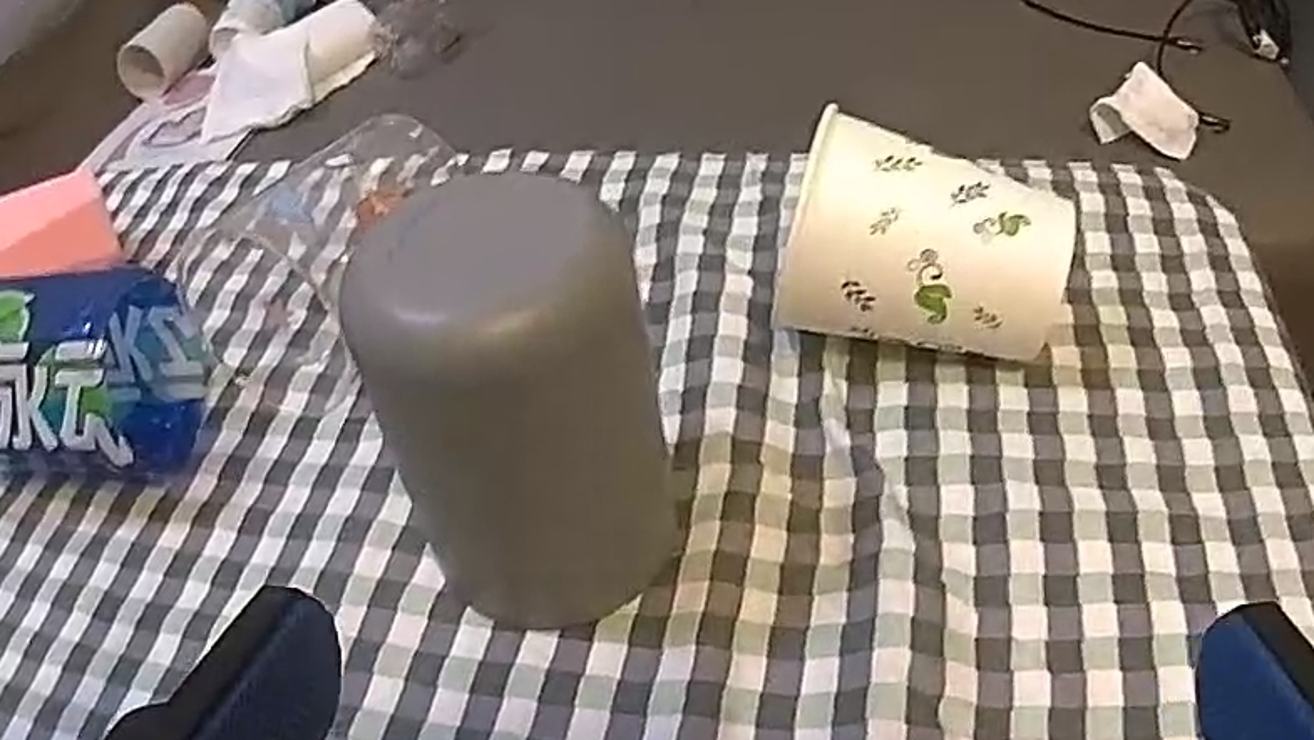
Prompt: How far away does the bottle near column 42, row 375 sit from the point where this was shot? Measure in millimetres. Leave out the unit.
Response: 262

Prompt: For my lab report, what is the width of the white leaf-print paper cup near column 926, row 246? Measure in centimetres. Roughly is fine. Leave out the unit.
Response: 6

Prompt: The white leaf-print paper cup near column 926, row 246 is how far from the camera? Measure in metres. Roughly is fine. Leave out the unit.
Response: 0.29

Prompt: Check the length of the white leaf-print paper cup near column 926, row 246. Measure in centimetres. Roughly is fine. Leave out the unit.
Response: 8

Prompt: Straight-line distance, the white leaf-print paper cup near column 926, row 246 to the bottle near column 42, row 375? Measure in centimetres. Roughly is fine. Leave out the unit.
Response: 28

